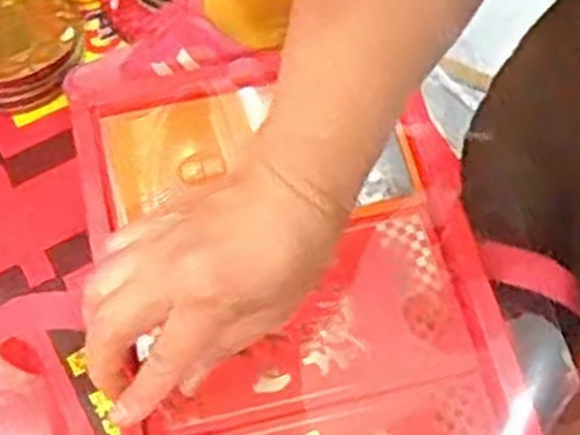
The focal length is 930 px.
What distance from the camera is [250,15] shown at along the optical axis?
655mm

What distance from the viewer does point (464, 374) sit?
0.47 m

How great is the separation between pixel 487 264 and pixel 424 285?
3.4cm

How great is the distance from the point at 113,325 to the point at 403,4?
0.18 m

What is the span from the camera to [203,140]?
54.5 cm

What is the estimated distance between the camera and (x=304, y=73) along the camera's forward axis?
38.3 centimetres

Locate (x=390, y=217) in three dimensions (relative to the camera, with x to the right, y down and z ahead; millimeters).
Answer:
(55, 0, 507)

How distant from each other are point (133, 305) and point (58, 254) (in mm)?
320

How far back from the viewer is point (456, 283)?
484 mm

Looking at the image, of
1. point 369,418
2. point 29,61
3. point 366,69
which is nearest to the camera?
point 366,69

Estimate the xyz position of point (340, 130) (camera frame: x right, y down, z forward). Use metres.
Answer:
(0.021, -0.036, 0.387)

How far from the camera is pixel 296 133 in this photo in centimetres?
39.5

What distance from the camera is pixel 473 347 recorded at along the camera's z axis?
0.47 m

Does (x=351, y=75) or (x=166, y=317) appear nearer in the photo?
(x=351, y=75)

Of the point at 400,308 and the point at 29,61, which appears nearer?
the point at 400,308

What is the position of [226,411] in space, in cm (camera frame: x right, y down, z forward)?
(-3.1, 9.5, 45.9)

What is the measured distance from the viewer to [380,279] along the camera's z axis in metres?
0.49

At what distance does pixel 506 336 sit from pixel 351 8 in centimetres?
19.8

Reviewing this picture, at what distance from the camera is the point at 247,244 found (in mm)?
400

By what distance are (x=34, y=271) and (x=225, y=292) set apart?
1.147ft

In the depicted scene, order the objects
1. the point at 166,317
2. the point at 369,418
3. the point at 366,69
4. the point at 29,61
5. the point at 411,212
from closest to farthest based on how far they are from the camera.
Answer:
1. the point at 366,69
2. the point at 166,317
3. the point at 369,418
4. the point at 411,212
5. the point at 29,61

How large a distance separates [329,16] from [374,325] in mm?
180
